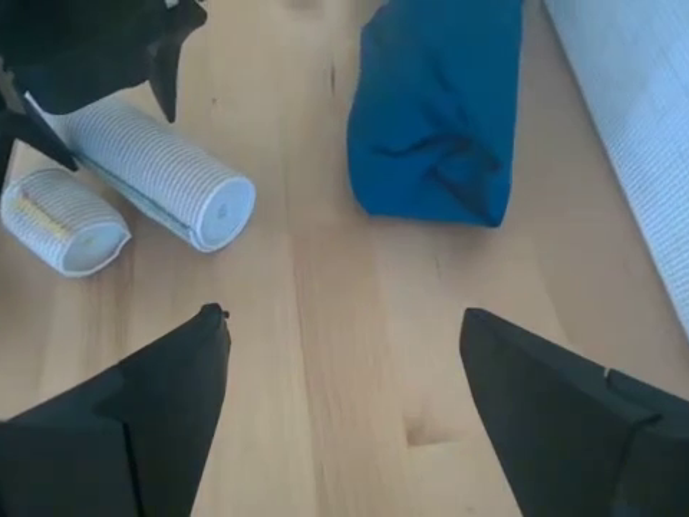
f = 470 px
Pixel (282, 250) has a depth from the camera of 27.2 centimetres.
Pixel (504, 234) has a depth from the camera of 28.4 centimetres.
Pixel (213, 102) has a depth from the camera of 32.6 centimetres.
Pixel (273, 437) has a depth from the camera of 22.3 centimetres.
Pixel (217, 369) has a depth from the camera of 9.3 centimetres.
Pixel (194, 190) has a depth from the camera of 23.8 centimetres.
